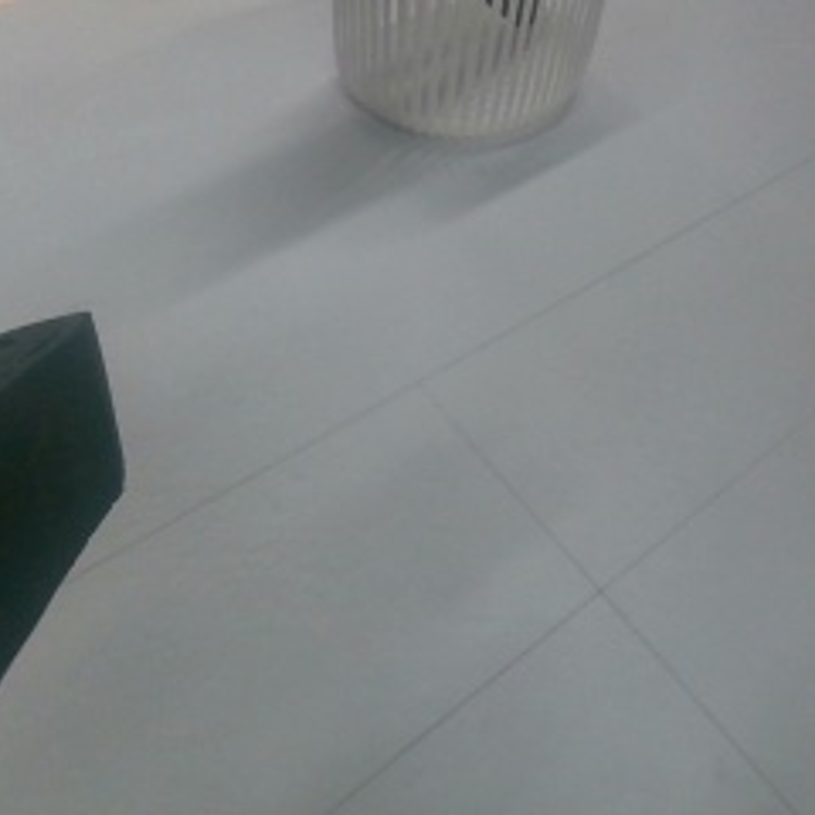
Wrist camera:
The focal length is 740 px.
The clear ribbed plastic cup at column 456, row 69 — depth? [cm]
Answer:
about 30.1 cm
